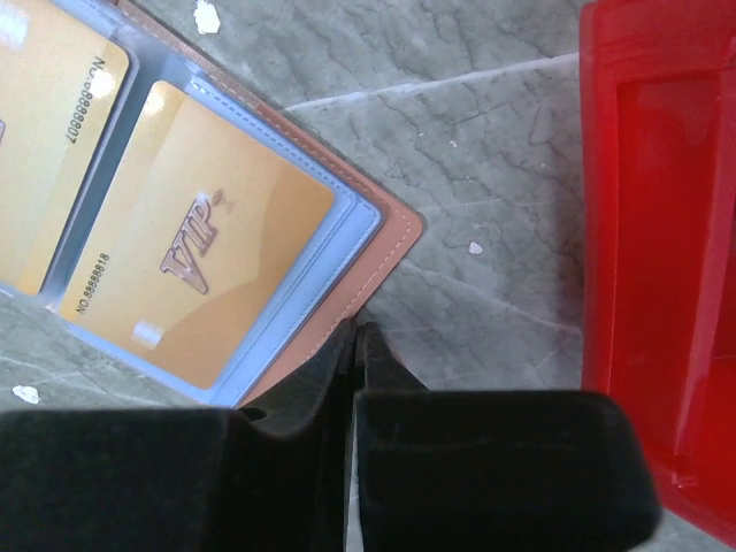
Input: Edge to edge, how wide is the gold VIP card at (208, 217)?
Output: Around 5.4 centimeters across.
Input: Tell me how far into the scene the gold VIP card at (208, 217) sits, measured from the camera.
Output: About 12.8 centimeters from the camera.
